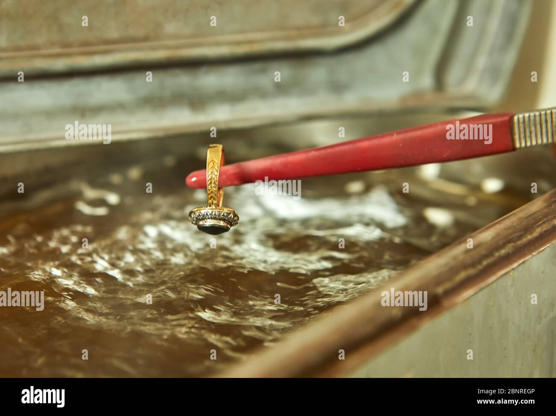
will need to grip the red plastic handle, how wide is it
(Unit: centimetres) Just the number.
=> 0.9
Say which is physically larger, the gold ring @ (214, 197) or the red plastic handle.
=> red plastic handle
